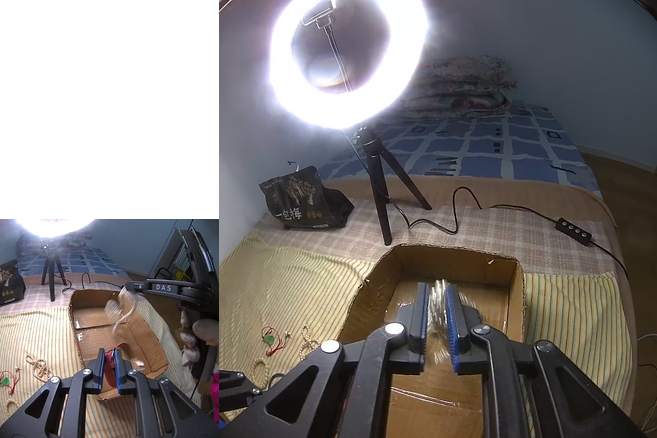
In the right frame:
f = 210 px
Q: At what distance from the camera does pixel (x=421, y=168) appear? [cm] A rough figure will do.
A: About 59 cm.
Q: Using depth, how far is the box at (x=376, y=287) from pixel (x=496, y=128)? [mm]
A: About 776 mm, straight-line.
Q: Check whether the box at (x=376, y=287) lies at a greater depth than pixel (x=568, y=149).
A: No
